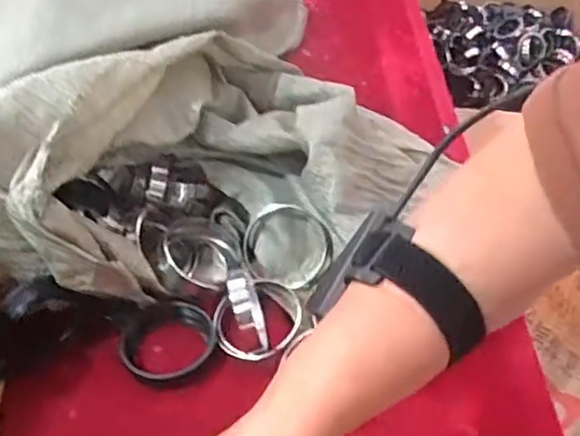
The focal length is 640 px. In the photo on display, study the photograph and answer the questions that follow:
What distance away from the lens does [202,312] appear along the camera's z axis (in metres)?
0.52

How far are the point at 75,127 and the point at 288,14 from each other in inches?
18.45

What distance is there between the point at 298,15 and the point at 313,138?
427 mm

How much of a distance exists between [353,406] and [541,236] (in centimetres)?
11.0

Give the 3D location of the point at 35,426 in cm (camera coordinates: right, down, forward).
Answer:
(-17.9, 14.7, 45.3)

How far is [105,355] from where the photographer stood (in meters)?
0.49

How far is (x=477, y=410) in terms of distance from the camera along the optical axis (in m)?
0.45

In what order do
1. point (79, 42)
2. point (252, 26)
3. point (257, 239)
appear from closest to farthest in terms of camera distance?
point (257, 239) → point (79, 42) → point (252, 26)

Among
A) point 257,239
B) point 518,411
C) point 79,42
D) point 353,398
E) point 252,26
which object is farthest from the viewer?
point 252,26

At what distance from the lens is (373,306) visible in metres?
0.29

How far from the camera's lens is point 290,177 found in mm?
576

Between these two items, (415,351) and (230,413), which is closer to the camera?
(415,351)

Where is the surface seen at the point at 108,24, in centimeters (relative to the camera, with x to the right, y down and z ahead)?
(-18.8, -19.9, 66.6)

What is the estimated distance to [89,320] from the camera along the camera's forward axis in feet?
1.68

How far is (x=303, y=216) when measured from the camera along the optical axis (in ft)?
1.84

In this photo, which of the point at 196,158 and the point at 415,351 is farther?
the point at 196,158

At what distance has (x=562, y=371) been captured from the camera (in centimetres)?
72.8

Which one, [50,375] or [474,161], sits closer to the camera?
[474,161]

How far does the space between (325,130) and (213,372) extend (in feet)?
0.67

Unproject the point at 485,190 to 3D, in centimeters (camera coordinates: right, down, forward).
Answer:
(8.9, -1.2, 29.3)

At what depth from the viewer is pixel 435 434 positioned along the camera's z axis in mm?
442

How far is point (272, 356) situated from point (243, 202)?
0.15m

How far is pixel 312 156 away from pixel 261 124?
7.3cm
